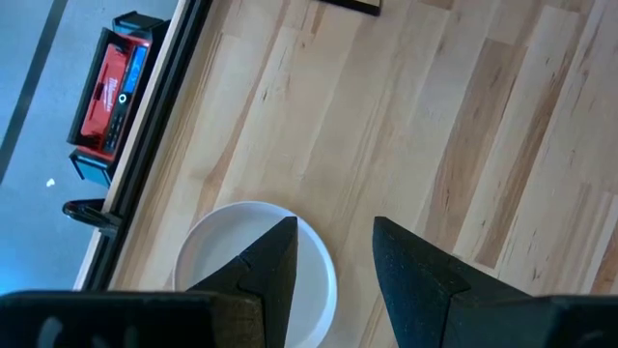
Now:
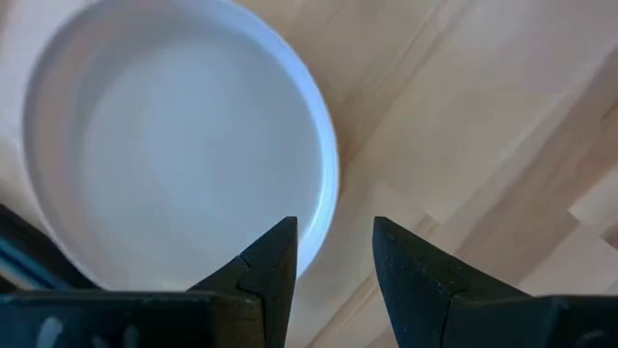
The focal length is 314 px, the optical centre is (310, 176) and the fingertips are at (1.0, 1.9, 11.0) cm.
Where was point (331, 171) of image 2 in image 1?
[333, 280]
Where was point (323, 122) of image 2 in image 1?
[327, 259]
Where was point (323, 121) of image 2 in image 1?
[327, 258]
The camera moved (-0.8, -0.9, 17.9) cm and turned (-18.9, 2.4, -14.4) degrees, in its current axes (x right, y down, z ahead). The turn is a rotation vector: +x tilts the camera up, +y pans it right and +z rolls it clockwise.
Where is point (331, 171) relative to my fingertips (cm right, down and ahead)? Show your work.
Same point in image 1: (333, 280)
Lens distortion: small, but the point shifts too little to triangulate reliably
Estimated depth ≈ 16.8 cm
Right of the camera = (x − centre x) × depth ÷ focal length = (331 − 310) × 16.8 ÷ 314 = 1.1 cm
Down from the camera = (y − centre y) × depth ÷ focal length = (171 − 176) × 16.8 ÷ 314 = -0.3 cm
Offset = (right, down, depth) − fingertips = (1.1, -0.3, 16.8) − (1.0, 1.9, 11.0) = (0.1, -2.2, 5.8) cm
Is that point where the fingertips would close? no
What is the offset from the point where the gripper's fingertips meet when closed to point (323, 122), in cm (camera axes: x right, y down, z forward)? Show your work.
Same point in image 1: (327, 259)
Lens distortion: too large to triangulate
Estimated depth ≈ 16.3 cm
Right of the camera = (x − centre x) × depth ÷ focal length = (323 − 310) × 16.3 ÷ 314 = 0.7 cm
Down from the camera = (y − centre y) × depth ÷ focal length = (122 − 176) × 16.3 ÷ 314 = -2.8 cm
Offset = (right, down, depth) − fingertips = (0.7, -2.8, 16.3) − (1.0, 1.9, 11.0) = (-0.3, -4.7, 5.3) cm
Is that point where the fingertips would close? no
